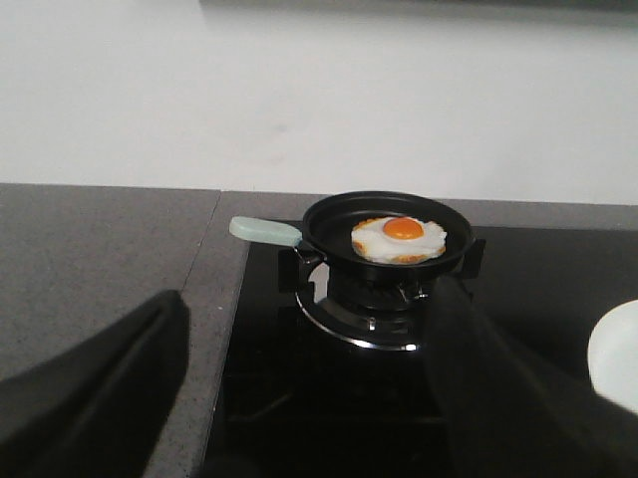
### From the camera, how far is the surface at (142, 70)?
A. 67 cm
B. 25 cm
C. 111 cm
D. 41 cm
A. 67 cm

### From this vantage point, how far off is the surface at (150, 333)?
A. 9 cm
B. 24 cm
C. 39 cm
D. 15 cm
A. 9 cm

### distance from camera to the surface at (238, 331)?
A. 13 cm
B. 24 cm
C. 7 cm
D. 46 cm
D. 46 cm

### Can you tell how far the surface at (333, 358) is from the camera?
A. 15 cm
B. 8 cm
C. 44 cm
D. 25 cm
C. 44 cm

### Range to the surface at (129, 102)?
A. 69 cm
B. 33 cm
A. 69 cm

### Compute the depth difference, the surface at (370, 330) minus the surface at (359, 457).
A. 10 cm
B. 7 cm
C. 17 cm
A. 10 cm

